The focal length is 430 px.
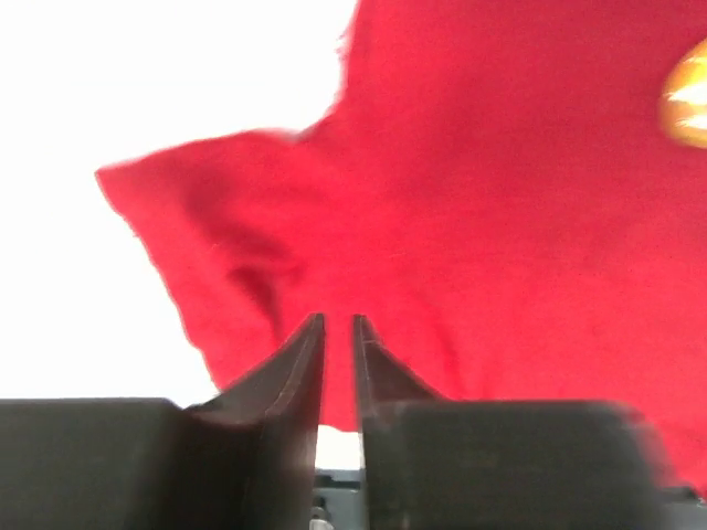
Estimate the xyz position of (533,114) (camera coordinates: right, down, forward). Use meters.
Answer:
(0.065, -0.058, 0.159)

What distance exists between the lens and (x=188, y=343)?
0.814 ft

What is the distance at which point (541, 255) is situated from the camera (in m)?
0.199

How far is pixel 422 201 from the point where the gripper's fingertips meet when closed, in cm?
6.6

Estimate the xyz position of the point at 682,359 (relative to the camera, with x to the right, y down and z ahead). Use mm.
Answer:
(183, 50, 240)

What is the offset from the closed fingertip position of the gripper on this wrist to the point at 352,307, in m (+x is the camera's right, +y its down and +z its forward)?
(0.005, 0.000, 0.069)

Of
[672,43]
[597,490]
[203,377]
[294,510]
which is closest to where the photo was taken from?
[597,490]

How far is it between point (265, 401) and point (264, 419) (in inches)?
0.55

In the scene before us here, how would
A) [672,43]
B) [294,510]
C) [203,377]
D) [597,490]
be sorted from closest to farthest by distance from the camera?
[597,490], [294,510], [672,43], [203,377]

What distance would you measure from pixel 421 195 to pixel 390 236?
0.92 inches

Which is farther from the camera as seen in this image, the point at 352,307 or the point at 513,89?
the point at 352,307

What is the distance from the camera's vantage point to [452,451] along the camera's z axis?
0.031 m

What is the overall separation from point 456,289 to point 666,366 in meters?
0.139

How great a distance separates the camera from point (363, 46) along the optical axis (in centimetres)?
14.3

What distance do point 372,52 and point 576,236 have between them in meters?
0.120

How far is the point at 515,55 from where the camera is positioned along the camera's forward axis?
5.78 inches

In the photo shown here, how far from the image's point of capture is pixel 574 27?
5.56 inches

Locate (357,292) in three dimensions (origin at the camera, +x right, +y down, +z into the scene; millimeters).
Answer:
(0, 11, 212)

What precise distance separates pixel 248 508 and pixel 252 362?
19.2 centimetres

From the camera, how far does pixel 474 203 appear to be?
0.182m

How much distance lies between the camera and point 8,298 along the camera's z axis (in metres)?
0.231

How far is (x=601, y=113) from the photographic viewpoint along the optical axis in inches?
6.23

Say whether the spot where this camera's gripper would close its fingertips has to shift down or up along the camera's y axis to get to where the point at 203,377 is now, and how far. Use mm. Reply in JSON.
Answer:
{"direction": "down", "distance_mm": 48}

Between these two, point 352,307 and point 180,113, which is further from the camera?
point 352,307

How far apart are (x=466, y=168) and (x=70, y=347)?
0.245m

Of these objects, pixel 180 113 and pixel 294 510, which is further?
pixel 180 113

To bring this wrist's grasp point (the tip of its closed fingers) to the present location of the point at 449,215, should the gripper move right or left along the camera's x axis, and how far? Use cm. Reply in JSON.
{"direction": "right", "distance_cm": 4.6}
